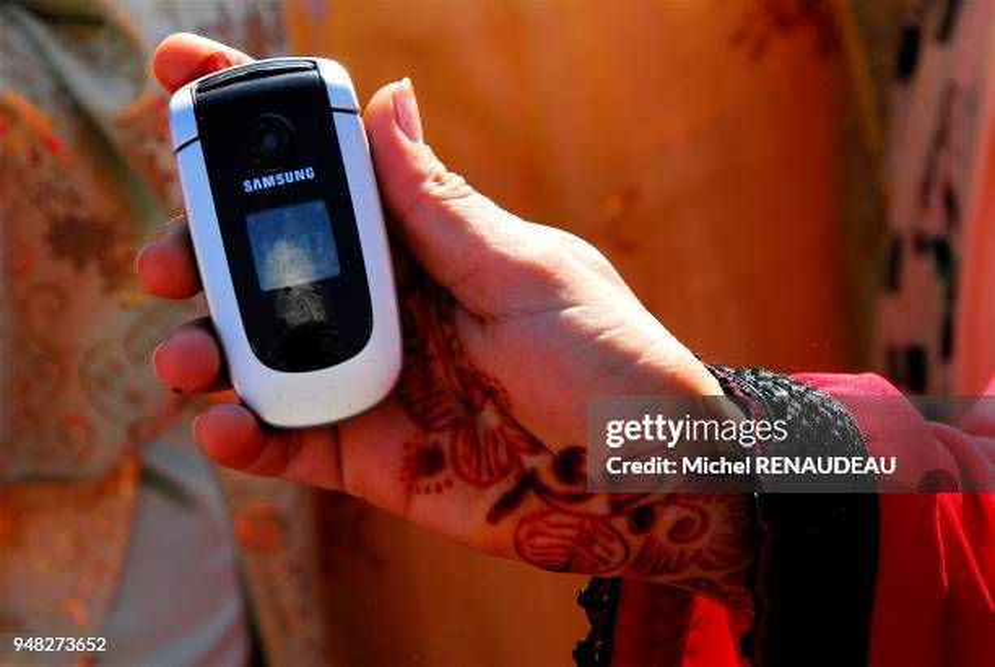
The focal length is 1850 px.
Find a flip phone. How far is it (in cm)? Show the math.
Position in the image: (290, 238)
Endpoints: (254, 62), (329, 420)
Span in the image = sqrt((329 - 254)^2 + (420 - 62)^2) = 366 px
Physical span: about 8.9 cm
Depth = focal length * physical span / span in the image = 1850 * 8.9 / 366 = 45.0 cm
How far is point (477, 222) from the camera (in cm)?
45.0
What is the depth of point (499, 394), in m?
0.456
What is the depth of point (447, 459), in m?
0.460
